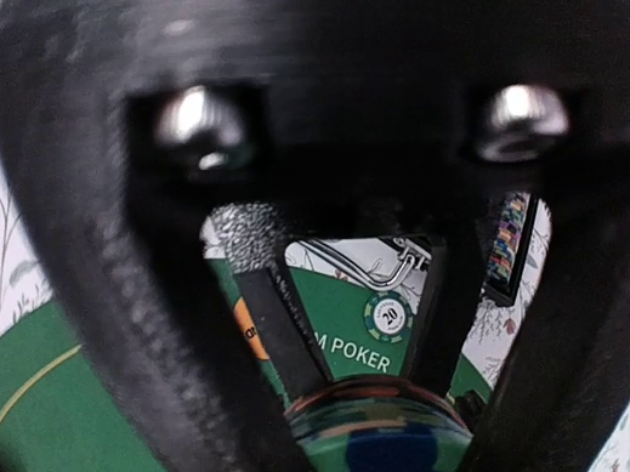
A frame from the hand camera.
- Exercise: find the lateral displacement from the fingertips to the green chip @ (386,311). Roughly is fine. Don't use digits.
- Right: fifteen millimetres
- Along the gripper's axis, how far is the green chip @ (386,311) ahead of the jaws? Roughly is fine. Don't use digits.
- One hundred seventy-four millimetres
